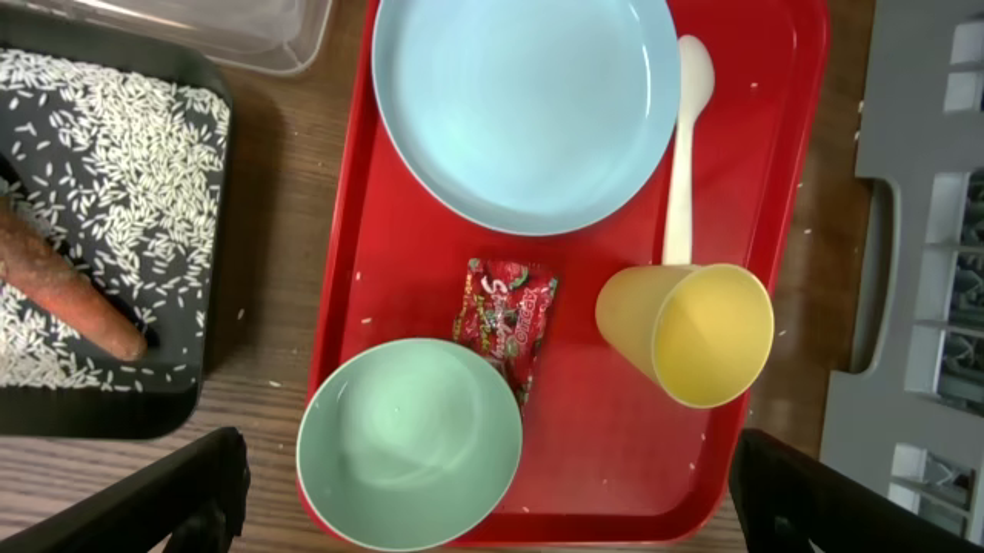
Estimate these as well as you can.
Where is the pale blue bowl @ (528, 85) relative to the carrot @ (36, 271) in the image, left or right?
A. left
B. right

B

moving the pale blue-green bowl @ (411, 429) right: does that increase its distance from the gripper?
A. No
B. Yes

A

Which way in the image, up or down, should the robot move the carrot @ (36, 271) to put it at the pale blue bowl @ (528, 85)?
A. down
B. up

B

Toward the pale blue bowl @ (528, 85) in the image: is the pale blue-green bowl @ (411, 429) moved up or down?
A. up
B. down

A

